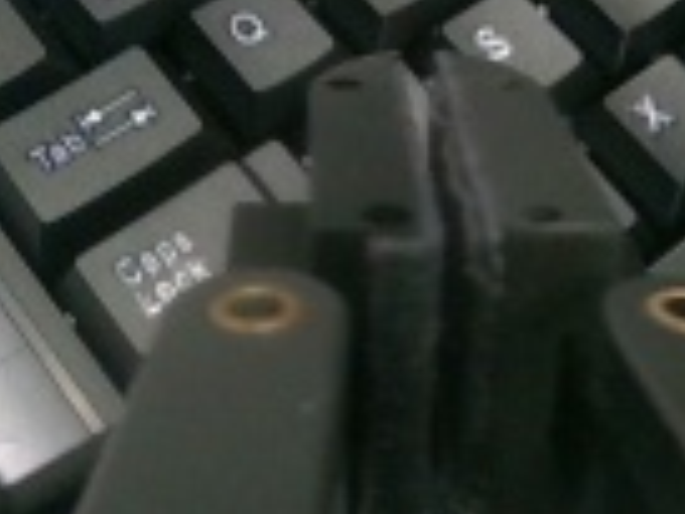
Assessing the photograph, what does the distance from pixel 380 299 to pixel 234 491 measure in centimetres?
2.4

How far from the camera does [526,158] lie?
84 millimetres

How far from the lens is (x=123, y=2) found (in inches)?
5.15

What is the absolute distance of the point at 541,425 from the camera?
0.260 ft

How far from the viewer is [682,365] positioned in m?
0.07

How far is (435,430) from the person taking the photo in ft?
0.27

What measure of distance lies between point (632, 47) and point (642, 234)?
0.03 m

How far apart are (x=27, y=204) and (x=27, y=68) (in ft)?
0.06

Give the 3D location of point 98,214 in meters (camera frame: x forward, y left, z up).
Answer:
(0.121, 0.027, 0.005)

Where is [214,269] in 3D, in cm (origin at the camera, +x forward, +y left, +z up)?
(11.8, 1.4, -0.1)

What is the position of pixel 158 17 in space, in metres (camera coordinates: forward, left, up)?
(0.133, 0.022, 0.029)

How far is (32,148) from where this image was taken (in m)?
0.12

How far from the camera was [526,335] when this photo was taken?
0.08m

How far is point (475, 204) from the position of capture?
0.08 metres

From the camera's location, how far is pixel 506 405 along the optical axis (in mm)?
79

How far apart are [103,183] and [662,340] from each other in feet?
0.23

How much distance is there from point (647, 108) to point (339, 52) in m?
0.04
